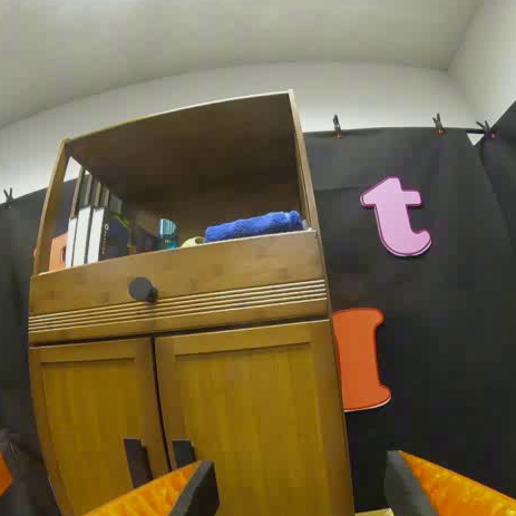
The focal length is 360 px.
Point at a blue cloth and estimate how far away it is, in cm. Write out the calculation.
Position in the image: (274, 223)
Edges: (205, 232), (300, 219)
Size in the image = √((300 − 205)² + (232 − 219)²) = 96 px
True size ≈ 17.6 cm
Distance = focal length × true size / size in the image = 360 × 17.6 / 96 = 66.0 cm
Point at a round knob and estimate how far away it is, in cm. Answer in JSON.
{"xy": [140, 290], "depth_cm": 53.3}
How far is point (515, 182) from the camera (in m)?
0.965
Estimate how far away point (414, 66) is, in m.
2.057
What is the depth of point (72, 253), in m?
0.688
